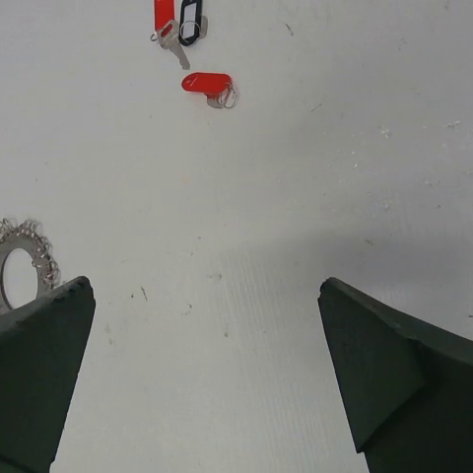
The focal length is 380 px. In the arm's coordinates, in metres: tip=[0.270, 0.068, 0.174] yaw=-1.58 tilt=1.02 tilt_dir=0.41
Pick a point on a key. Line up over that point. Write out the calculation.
Key: at (168, 34)
Where the gripper would land: (326, 265)
Error right in the picture ≈ -0.148 m
Error up in the picture ≈ 0.213 m
Picture right, in the arm's axes = (cos(yaw), sin(yaw)) = (cos(-1.58), sin(-1.58)) = (-0.009, -1.000)
Picture up, in the arm's axes = (-sin(yaw), cos(yaw)) = (1.000, -0.009)
Move = error right · picture right + error up · picture up = -0.148 · (-0.009, -1.000) + 0.213 · (1.000, -0.009) = (0.214, 0.146) m
Target = tip + move = (0.270, 0.068) + (0.214, 0.146) = (0.484, 0.214) m
Distance to move = √(0.214² + 0.146²) = 0.259 m
Lined up before moving (within 0.02 m)? 0.259 ≥ 0.02, so no
